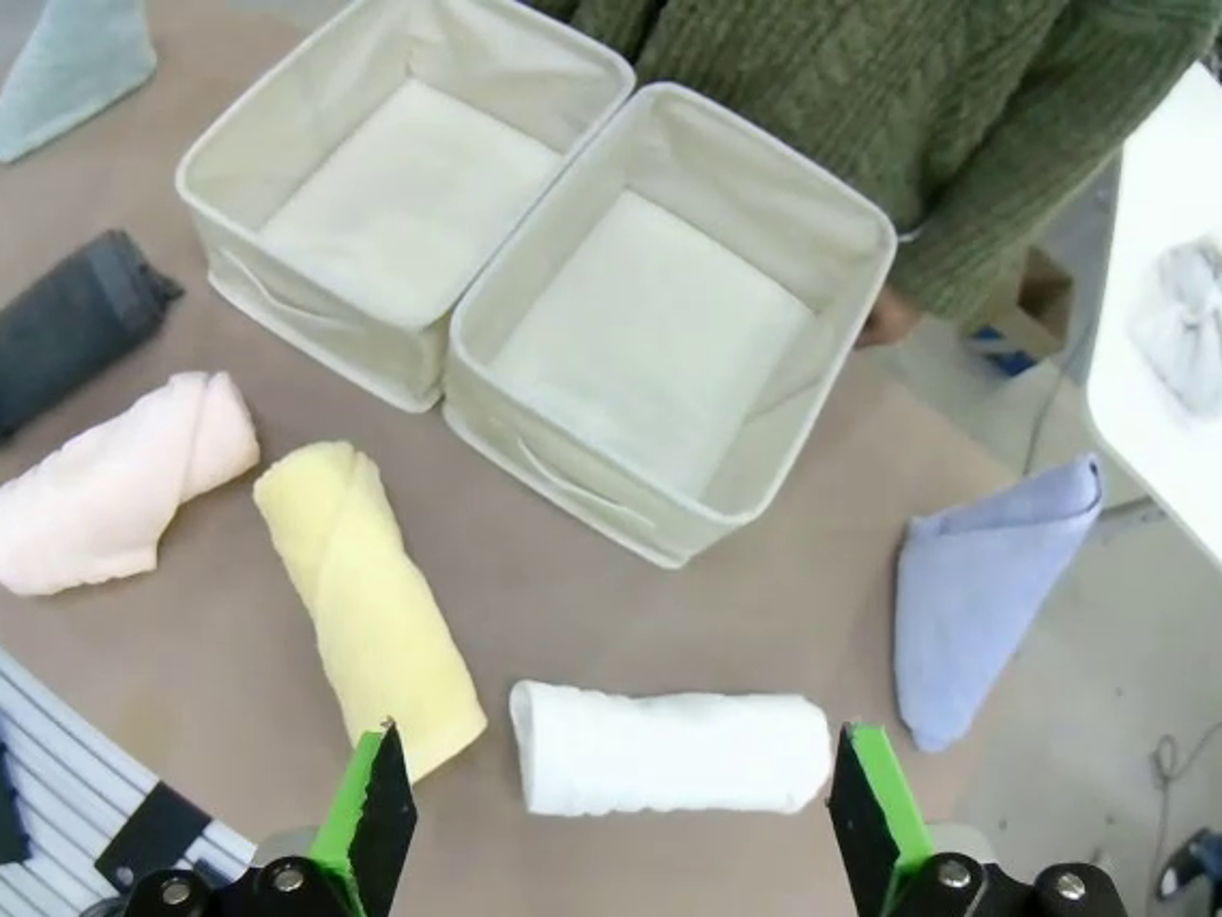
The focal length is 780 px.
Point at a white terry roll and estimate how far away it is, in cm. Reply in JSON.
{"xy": [600, 752], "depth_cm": 47.2}
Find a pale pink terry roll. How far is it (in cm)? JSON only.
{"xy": [80, 516], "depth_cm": 42.7}
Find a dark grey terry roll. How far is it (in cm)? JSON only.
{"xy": [99, 301], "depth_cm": 45.7}
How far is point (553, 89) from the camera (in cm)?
55.2
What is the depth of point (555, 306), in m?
0.599
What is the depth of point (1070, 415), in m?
1.883
